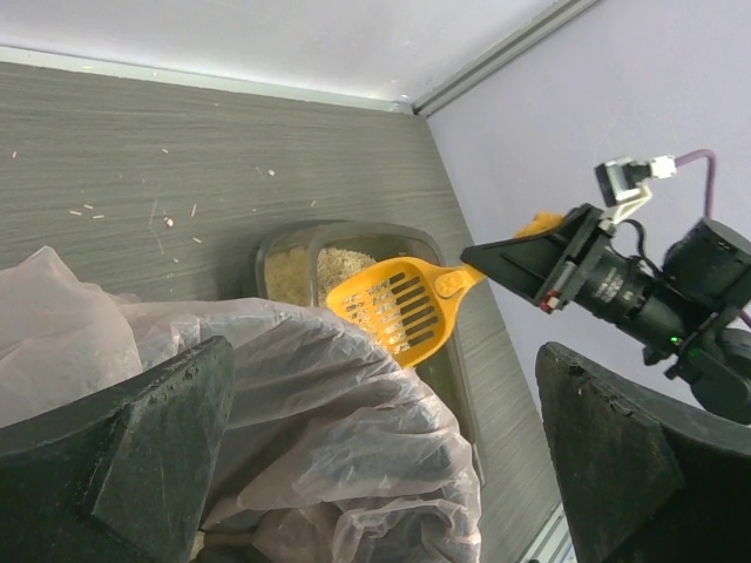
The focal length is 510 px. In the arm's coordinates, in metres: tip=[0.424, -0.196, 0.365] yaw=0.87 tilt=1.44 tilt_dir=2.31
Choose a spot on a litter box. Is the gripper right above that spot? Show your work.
Litter box: at (293, 245)
Where the gripper would land: (57, 478)
Gap right in the image: about 0.116 m
Gap up in the image: about 0.209 m
Image right, in the arm's axes = (cos(yaw), sin(yaw)) = (cos(0.87), sin(0.87)) = (0.645, 0.764)
Image up, in the arm's axes = (-sin(yaw), cos(yaw)) = (-0.764, 0.645)
Move = gap right * image right + gap up * image up = 0.116 * (0.645, 0.764) + 0.209 * (-0.764, 0.645) = (-0.085, 0.223) m
Goal = tip + move = (0.424, -0.196) + (-0.085, 0.223) = (0.339, 0.027) m
Length of the move = sqrt((-0.085)^2 + 0.223^2) = 0.239 m
Lined up (within 0.02 m)? 0.239 >= 0.02, so no
